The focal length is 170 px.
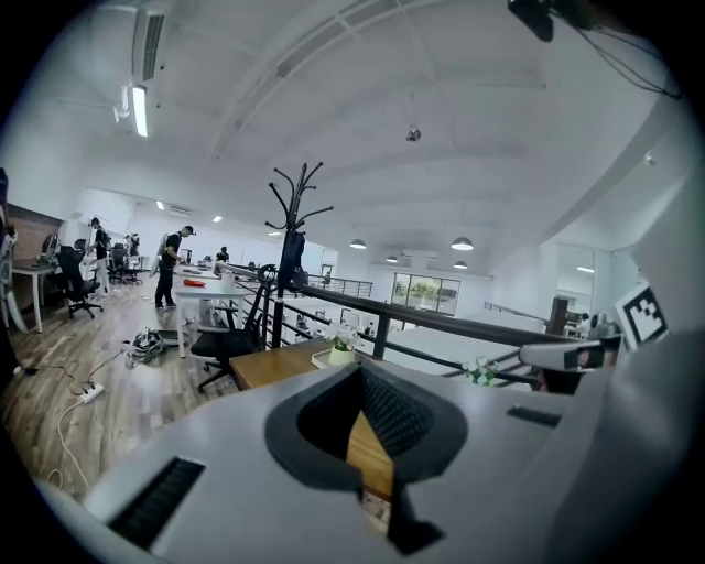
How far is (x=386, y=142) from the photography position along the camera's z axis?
2.44m

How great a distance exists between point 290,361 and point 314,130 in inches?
135.68

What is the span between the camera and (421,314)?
32.24 inches

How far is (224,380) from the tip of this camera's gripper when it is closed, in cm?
190.4

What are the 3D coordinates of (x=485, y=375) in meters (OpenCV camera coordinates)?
(0.474, 0.341, 0.466)

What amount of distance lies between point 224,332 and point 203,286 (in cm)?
119.4

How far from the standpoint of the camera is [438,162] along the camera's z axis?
2602 millimetres

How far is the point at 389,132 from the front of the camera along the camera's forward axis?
2.20 meters

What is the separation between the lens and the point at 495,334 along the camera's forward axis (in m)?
0.61

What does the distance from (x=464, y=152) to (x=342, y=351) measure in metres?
3.55

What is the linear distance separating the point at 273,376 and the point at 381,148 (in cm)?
361.2

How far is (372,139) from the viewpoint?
7.901 feet

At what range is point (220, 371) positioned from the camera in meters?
1.15

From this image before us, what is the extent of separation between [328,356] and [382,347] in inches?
13.56

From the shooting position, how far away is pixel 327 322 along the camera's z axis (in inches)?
47.21

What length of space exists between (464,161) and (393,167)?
4.647 ft

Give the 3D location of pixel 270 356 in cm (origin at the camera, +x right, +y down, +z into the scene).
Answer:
(-38.2, 34.0, 66.9)

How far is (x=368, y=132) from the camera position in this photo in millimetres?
2266

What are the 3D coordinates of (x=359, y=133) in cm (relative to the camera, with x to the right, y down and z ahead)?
(8.3, -256.2, 231.8)

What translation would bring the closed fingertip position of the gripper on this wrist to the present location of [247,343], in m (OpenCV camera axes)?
(-0.860, 0.436, 1.032)
